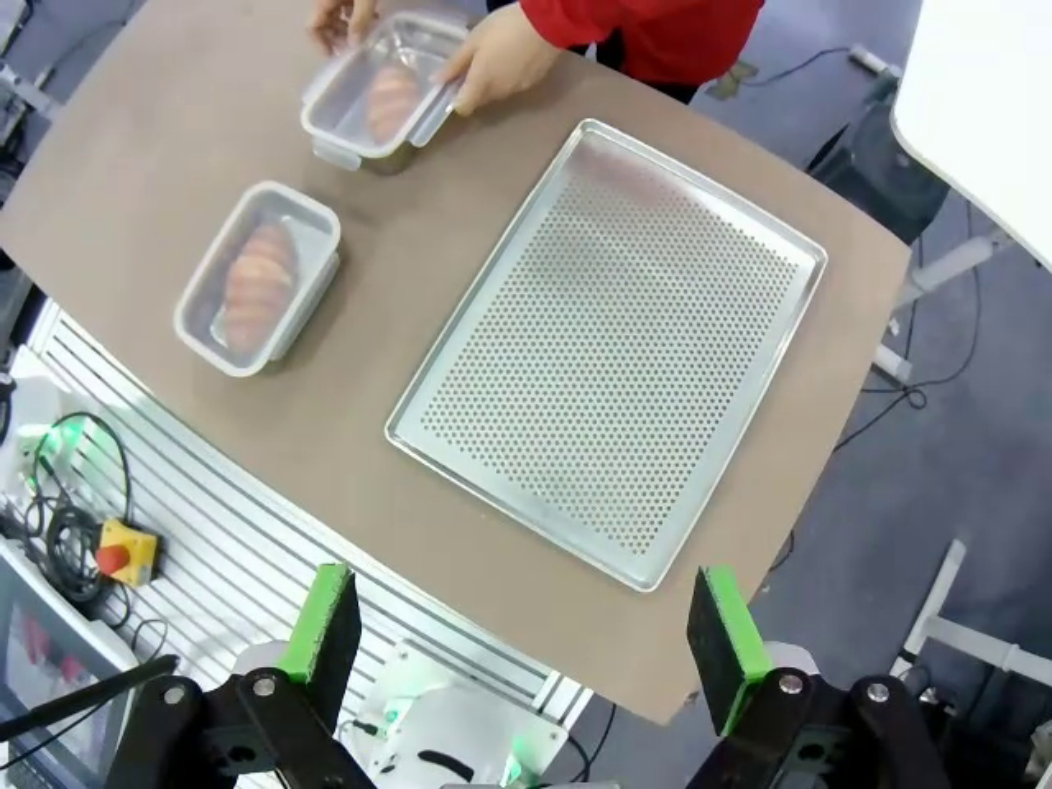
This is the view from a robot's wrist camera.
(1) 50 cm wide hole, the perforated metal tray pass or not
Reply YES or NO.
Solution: YES
